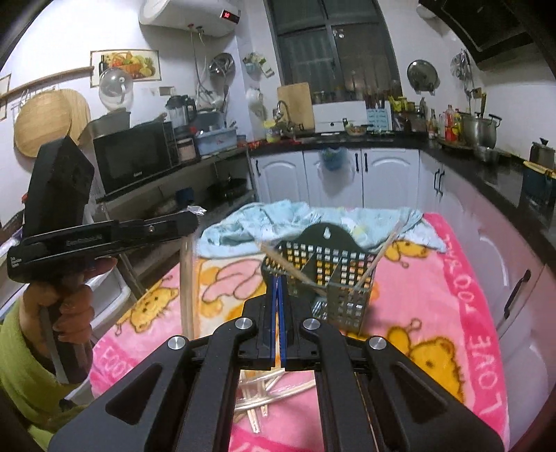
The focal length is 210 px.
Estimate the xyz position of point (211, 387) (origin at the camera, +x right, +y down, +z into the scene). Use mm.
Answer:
(-19, 47, 47)

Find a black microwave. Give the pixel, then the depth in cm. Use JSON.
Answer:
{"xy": [134, 156], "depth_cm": 77.9}

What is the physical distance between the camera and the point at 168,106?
0.992 meters

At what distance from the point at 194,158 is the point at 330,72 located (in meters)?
1.577

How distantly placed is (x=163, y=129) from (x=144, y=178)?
0.271 metres

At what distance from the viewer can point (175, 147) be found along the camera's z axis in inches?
39.52

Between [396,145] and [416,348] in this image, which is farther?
[396,145]

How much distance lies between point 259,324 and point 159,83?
1740 mm

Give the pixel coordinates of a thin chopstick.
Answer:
[252, 419]

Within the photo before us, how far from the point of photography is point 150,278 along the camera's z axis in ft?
3.006

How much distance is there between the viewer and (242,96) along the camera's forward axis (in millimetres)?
1657

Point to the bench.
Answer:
(462, 313)

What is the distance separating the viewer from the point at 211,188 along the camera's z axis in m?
1.630

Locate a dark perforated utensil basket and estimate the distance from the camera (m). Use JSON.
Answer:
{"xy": [334, 275], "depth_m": 0.314}

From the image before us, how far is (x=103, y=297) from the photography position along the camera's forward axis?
71.0 centimetres

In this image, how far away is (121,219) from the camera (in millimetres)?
1051

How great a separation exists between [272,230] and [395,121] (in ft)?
5.253

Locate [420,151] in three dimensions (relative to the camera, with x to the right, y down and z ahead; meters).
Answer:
(0.943, -0.501, 1.097)

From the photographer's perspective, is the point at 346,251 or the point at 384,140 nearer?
the point at 346,251

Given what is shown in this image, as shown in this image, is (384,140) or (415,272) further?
(384,140)

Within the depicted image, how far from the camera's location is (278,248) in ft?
1.240
